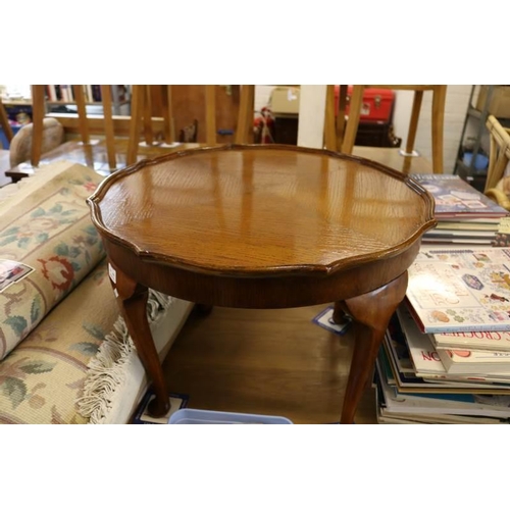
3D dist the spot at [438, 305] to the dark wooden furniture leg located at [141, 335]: 0.54m
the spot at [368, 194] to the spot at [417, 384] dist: 0.36m
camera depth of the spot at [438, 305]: 1.23m
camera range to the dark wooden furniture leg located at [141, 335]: 1.22m
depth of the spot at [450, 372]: 1.17m
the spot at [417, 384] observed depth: 1.23m
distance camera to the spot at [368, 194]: 1.27m
